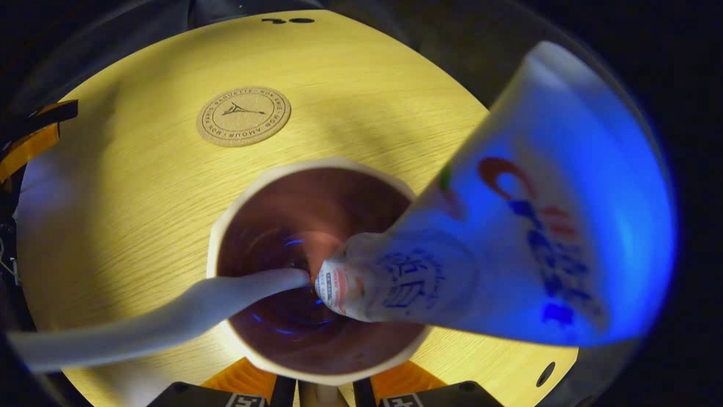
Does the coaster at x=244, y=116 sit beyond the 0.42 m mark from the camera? No.
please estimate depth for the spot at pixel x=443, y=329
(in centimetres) The spot at pixel x=443, y=329 has a depth from the camera of 15.5 cm.
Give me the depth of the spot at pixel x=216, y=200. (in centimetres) In camera coordinates, the spot at pixel x=216, y=200 has a depth of 15.1 cm.
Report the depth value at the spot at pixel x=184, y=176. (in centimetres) Measured from the camera, the spot at pixel x=184, y=176 is 15.1 cm away.
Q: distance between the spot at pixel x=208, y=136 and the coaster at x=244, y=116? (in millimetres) Between the spot at pixel x=208, y=136 and the coaster at x=244, y=116, the distance is 41 mm.
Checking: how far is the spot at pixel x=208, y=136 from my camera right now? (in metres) The spot at pixel x=208, y=136 has a depth from the camera of 0.172 m.
